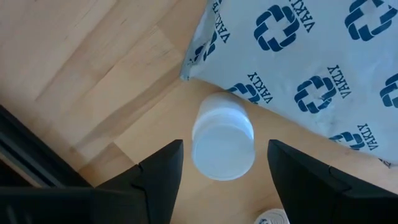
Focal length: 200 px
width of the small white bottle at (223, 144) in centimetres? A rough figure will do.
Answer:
3
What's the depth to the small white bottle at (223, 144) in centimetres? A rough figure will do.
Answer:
11
